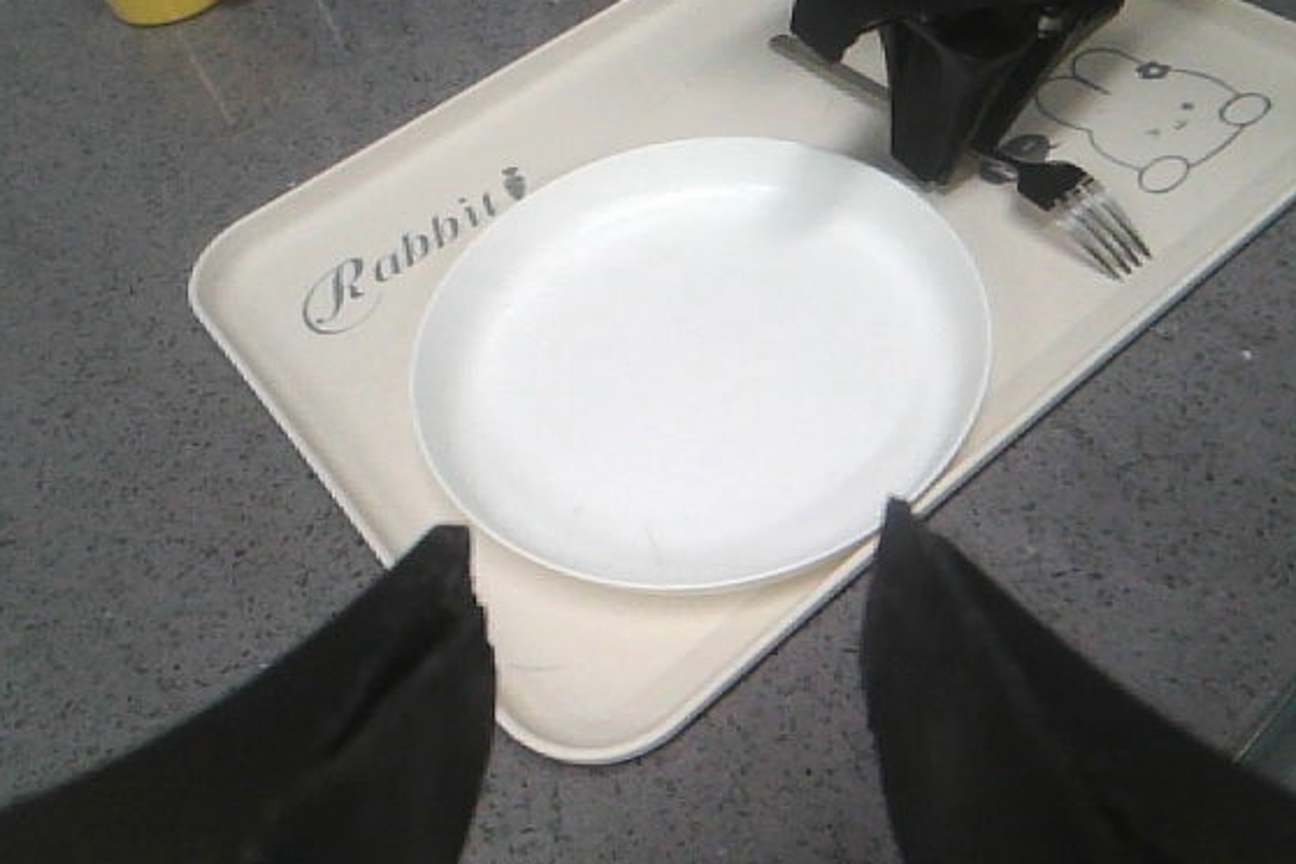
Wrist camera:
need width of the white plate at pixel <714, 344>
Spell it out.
seven inches

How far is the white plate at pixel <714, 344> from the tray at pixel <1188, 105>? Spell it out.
eight inches

